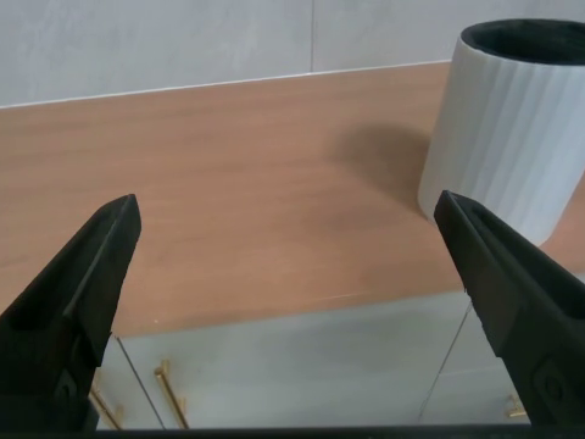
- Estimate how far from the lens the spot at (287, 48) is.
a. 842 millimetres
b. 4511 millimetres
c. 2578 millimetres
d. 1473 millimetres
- a.
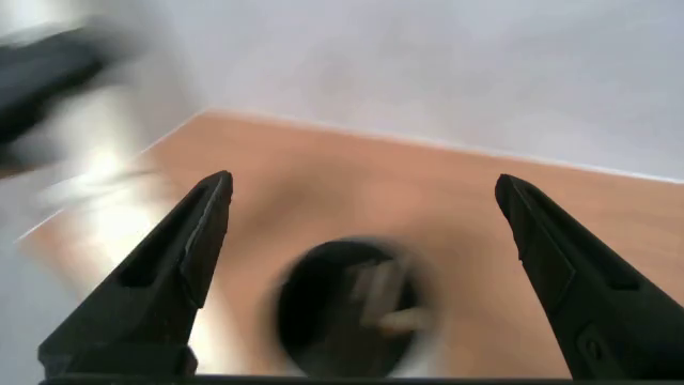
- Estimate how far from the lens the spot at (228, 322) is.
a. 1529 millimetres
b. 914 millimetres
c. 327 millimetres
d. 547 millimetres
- d.
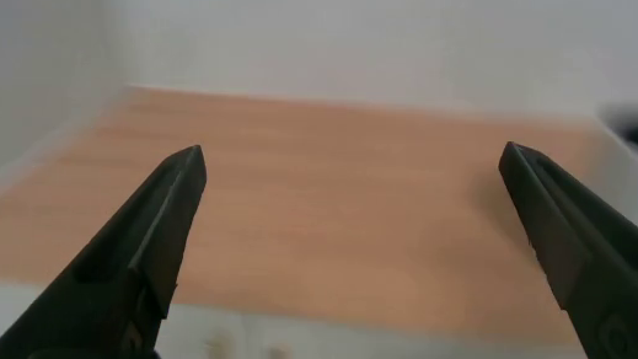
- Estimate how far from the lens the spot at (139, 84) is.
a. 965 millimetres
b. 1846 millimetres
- a.
